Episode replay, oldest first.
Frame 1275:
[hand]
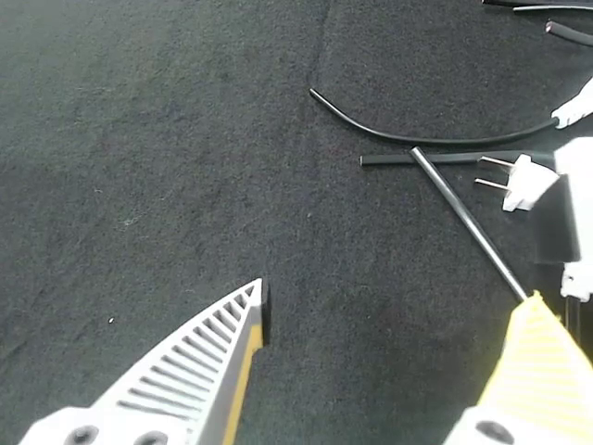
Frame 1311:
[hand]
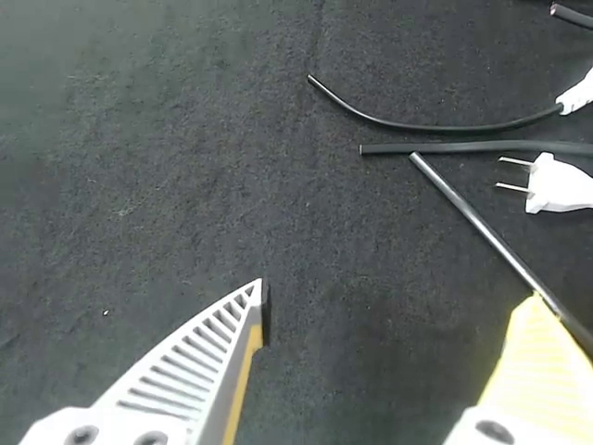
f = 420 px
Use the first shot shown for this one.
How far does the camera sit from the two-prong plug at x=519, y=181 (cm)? 18.7 cm
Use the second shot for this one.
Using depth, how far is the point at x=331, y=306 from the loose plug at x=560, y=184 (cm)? 10.6 cm
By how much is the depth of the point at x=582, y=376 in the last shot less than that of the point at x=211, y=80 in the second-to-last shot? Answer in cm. 17.2 cm
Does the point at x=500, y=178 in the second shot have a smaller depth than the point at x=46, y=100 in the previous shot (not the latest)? yes
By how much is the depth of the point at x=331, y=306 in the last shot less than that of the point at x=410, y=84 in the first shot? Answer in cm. 5.0 cm
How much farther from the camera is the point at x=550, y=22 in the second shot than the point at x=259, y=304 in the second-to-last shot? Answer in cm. 10.9 cm
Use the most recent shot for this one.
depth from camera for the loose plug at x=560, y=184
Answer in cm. 17.2 cm
